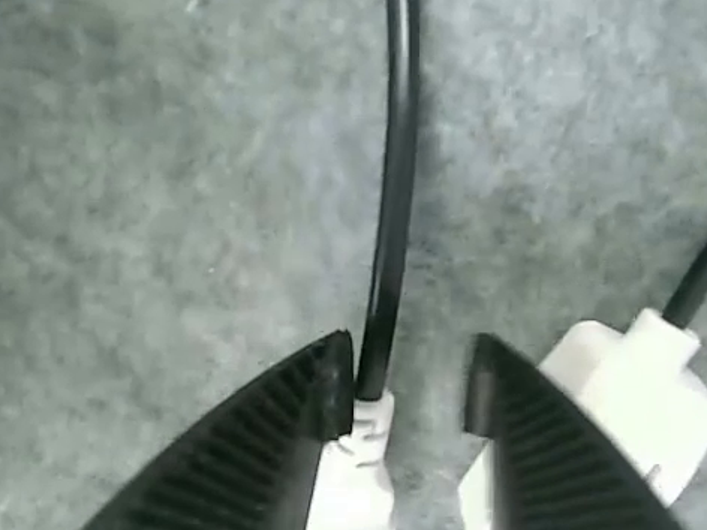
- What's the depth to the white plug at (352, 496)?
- 13.3 cm
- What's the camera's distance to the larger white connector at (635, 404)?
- 11.6 cm
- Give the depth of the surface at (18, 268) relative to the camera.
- 13.2 cm
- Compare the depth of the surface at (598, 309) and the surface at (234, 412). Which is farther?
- The surface at (598, 309)
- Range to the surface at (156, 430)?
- 14.6 cm
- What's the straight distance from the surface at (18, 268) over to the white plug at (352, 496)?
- 7.6 cm
